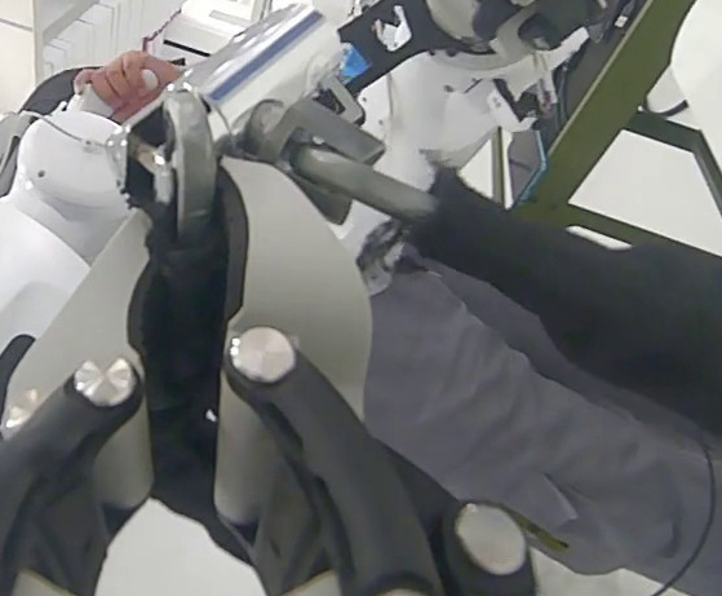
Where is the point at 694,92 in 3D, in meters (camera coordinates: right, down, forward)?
(0.272, -0.171, 0.574)

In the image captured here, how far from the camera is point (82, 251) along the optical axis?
1.651 feet

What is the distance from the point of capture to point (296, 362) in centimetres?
8.8

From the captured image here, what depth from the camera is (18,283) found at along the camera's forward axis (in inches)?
13.08

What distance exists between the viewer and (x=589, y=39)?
3.094 feet

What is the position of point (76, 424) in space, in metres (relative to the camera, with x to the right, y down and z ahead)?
(-0.036, 0.017, 0.076)

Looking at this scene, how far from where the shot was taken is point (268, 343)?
0.289ft

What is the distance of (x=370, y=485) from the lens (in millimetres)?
76

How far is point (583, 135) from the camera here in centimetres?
81.8

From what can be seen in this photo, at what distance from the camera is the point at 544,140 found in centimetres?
92.0
